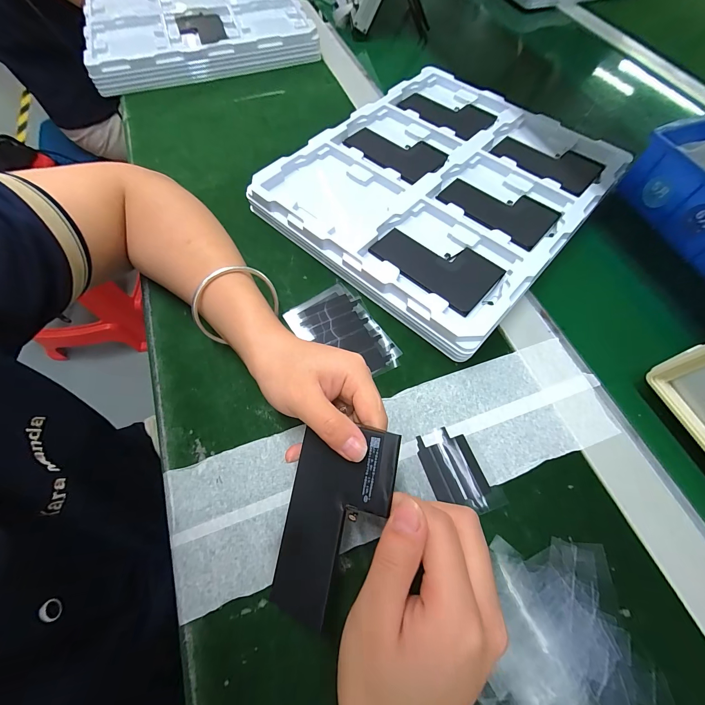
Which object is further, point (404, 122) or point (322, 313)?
point (404, 122)

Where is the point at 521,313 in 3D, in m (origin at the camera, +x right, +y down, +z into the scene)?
(0.156, -0.036, 0.288)

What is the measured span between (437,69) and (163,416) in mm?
531

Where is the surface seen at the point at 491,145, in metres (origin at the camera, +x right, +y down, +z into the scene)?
(0.162, -0.241, 0.363)

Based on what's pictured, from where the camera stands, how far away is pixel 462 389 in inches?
10.26

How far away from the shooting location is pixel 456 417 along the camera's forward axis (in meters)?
0.25

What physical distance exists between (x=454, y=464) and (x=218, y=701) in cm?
20.0

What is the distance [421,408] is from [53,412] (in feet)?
0.84

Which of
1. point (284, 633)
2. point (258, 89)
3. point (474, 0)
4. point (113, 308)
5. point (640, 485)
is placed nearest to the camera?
point (284, 633)

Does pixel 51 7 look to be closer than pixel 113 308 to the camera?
Yes

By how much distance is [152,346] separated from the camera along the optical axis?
10.76 inches

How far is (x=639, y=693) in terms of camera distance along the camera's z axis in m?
0.18

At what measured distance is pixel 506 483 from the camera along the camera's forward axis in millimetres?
229

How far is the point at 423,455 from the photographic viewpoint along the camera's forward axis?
238 mm

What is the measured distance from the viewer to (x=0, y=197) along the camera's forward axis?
191 millimetres

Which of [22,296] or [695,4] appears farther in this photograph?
[695,4]

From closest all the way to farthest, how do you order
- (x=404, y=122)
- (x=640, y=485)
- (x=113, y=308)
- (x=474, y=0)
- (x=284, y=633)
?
(x=284, y=633)
(x=640, y=485)
(x=404, y=122)
(x=474, y=0)
(x=113, y=308)

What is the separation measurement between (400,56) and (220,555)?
0.81 m

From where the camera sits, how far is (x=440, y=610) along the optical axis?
0.413 ft

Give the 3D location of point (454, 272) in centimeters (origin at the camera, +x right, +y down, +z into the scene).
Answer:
(9.3, -7.3, 28.4)

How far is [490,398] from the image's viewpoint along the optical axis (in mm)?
258

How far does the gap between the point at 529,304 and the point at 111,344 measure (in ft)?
4.07

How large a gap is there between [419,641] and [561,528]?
153 millimetres
